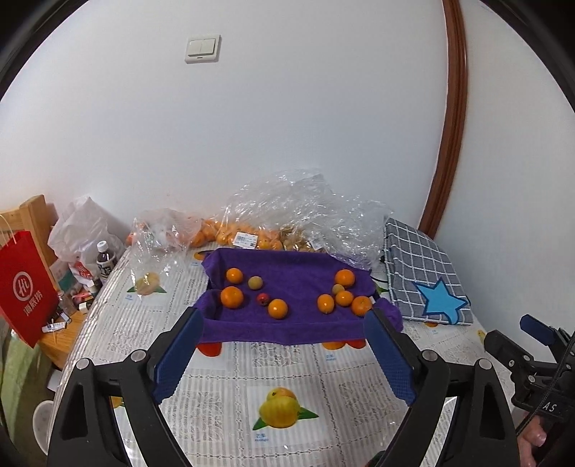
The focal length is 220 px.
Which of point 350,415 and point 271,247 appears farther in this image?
point 271,247

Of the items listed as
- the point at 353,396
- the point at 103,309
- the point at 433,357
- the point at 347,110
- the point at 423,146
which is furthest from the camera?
the point at 423,146

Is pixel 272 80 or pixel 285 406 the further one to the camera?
pixel 272 80

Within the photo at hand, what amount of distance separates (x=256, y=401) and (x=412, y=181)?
2.494 feet

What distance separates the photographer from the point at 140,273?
37.7cm

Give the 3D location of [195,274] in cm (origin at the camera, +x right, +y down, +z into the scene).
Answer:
(-19.1, 5.4, 44.5)

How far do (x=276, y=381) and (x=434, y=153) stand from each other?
2.677 feet

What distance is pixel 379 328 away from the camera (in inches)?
3.74

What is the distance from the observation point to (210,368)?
0.277m

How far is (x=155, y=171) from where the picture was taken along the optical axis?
52.1 cm

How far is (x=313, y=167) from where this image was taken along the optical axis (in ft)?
1.925

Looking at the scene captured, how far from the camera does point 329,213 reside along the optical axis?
1.779 feet

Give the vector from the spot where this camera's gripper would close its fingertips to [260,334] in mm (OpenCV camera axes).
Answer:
(-36, 97, 193)

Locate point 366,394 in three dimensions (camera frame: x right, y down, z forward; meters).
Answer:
(0.123, 0.217, 0.261)

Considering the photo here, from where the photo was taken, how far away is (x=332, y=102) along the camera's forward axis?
0.492m

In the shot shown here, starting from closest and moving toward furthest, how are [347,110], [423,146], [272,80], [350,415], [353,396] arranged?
[350,415] → [353,396] → [272,80] → [347,110] → [423,146]

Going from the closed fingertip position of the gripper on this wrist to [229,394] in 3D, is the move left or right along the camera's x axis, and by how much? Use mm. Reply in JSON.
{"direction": "left", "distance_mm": 74}

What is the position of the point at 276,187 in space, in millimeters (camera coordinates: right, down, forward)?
(-20, -162, 561)

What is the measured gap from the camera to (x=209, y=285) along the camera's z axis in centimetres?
38.4

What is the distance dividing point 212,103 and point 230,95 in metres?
0.050

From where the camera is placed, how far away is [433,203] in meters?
0.653

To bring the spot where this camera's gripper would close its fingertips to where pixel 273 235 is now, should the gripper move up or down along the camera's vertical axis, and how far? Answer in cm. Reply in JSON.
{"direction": "up", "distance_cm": 6.9}

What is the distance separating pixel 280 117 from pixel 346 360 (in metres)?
0.566

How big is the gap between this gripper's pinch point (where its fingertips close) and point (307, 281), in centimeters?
34.1

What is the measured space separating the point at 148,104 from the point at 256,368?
2.176 ft

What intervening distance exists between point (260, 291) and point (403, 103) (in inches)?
26.63

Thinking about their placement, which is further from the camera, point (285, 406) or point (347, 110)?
point (347, 110)
